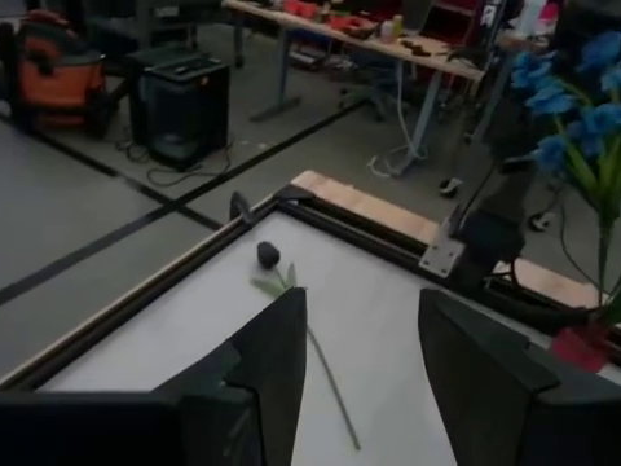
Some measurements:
**Question:** What's the distance to the dark bud flower at x=267, y=253 from the camera position? Round it.
**Answer:** 0.7 m

**Question:** Is the spot at x=475, y=275 in excess of 0.3 m from the lens? Reply YES or NO.
**Answer:** YES

**Question:** How much is the distance from the spot at x=475, y=275 to the dark bud flower at x=267, y=253? Round it.
**Answer:** 0.3 m

**Question:** Tell which is farther away: the spot at x=148, y=324 or the spot at x=454, y=131.
**Answer:** the spot at x=454, y=131

